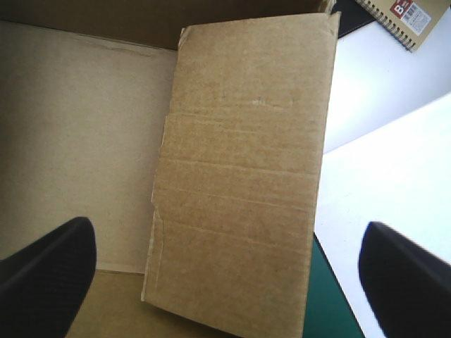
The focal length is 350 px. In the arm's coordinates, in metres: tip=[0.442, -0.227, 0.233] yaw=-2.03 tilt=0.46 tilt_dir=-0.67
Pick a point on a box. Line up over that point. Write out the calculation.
Box: pixel (85, 98)
Spot straight below the gripper: (212, 219)
Offset right in the picture ≈ -0.094 m
Offset up in the picture ≈ 0.083 m
Picture right, in the arm's axes = (cos(yaw), sin(yaw)) = (cos(-2.03), sin(-2.03)) = (-0.443, -0.896)
Picture up, in the arm's axes = (-sin(yaw), cos(yaw)) = (0.896, -0.443)
Move = offset right * picture right + offset up * picture up = -0.094 * (-0.443, -0.896) + 0.083 * (0.896, -0.443) = (0.116, 0.047) m
Goal = tip + move = (0.442, -0.227) + (0.116, 0.047) = (0.558, -0.180) m
Distance to move = sqrt(0.116^2 + 0.047^2) = 0.125 m
Lined up already (within 0.02 m)? 0.125 >= 0.02, so no
